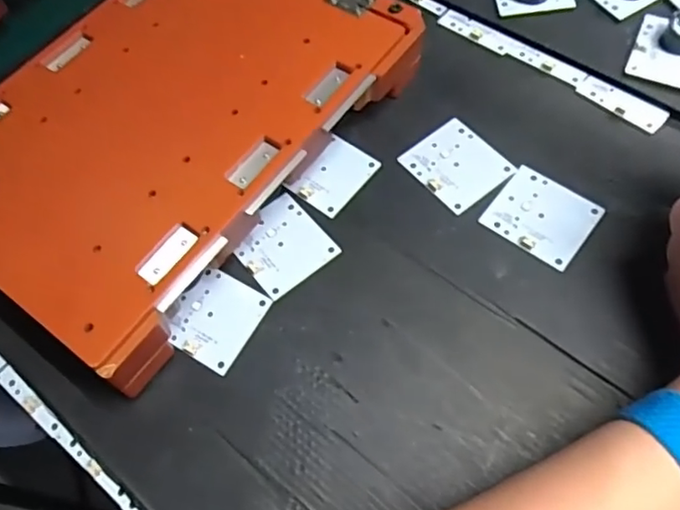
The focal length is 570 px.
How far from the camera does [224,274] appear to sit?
0.288 metres

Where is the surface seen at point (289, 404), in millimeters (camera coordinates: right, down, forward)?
(-24, 69, 261)

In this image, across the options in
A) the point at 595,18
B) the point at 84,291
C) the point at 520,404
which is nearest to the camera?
the point at 84,291

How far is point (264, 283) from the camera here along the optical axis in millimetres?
284

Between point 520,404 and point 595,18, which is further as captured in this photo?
point 595,18

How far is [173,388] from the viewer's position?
0.864 ft

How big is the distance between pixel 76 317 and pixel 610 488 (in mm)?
205

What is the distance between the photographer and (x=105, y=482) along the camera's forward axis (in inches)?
9.96

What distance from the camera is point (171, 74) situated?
29.4cm

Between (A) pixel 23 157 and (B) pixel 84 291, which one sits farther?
(A) pixel 23 157

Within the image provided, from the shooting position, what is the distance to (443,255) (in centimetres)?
29.4

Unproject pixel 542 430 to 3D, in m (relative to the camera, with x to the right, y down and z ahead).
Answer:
(0.087, 0.076, 0.257)

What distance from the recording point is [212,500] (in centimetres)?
24.2

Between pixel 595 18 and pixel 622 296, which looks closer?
pixel 622 296

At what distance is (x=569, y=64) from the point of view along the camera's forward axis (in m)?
0.342

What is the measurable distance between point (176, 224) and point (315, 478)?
0.127 meters

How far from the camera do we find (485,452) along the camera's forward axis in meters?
0.252

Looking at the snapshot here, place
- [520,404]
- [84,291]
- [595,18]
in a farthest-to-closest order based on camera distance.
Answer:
[595,18] > [520,404] > [84,291]

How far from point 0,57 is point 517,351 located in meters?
0.384

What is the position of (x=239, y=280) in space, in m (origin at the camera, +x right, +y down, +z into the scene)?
(-0.051, 0.013, 0.285)

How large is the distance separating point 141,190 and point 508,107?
0.209 m

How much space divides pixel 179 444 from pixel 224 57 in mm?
196

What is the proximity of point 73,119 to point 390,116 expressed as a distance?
172 millimetres
